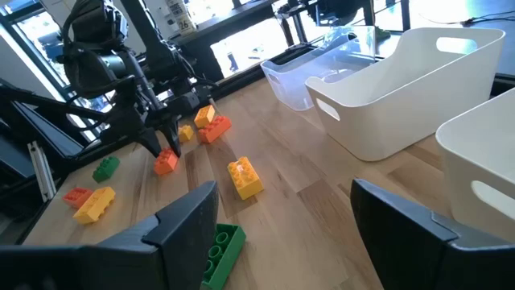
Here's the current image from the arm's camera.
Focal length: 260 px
**If the orange-yellow block at column 86, row 216 rolls and bumps the red-orange block at column 213, row 130, does the red-orange block at column 213, row 130 get pushed right or left as the camera sees it?**
Right

**To wedge a folded napkin into the gap between the red-orange block at column 213, row 130 and the orange-yellow block at column 86, row 216, which side of the red-orange block at column 213, row 130 should it go against, from the camera's view: left or right?**
Left

